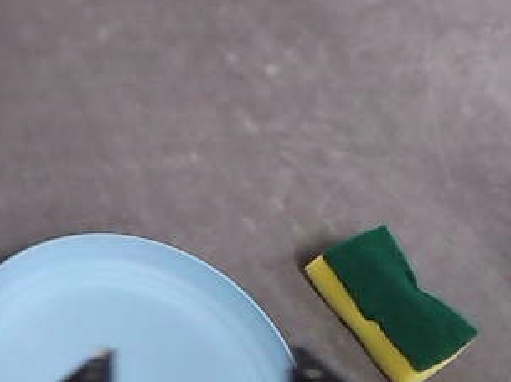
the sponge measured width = 5.3 cm
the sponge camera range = 47.9 cm
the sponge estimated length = 10.2 cm
